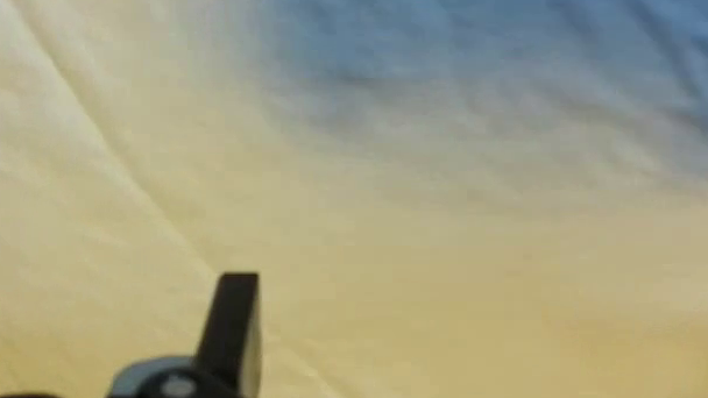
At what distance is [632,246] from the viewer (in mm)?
221

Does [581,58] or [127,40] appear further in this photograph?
[127,40]

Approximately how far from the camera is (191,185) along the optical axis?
23.9 centimetres

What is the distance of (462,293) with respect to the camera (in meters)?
0.24

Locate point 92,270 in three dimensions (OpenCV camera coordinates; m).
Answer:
(-0.081, 0.022, 0.261)

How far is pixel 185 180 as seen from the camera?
0.783 feet

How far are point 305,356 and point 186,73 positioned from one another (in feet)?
0.30

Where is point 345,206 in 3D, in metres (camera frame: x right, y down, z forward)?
(-0.003, 0.002, 0.230)

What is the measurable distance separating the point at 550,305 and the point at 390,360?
0.05 meters

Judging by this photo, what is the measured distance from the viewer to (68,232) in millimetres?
258

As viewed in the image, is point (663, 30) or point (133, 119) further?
point (133, 119)

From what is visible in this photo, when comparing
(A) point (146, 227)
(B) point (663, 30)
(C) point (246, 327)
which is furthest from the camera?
(A) point (146, 227)

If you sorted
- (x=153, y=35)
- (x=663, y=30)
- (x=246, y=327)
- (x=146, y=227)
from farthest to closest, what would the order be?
(x=146, y=227), (x=153, y=35), (x=663, y=30), (x=246, y=327)

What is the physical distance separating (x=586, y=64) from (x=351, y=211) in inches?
2.78

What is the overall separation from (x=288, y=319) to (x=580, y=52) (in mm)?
112

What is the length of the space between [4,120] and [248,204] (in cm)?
7.8

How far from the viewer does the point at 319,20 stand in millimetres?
210

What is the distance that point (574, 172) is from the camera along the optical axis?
214mm

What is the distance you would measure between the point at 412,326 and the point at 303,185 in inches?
2.09

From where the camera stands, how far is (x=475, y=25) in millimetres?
203

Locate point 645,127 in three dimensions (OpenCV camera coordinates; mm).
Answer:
(69, -17, 206)

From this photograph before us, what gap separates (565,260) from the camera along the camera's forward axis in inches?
8.89
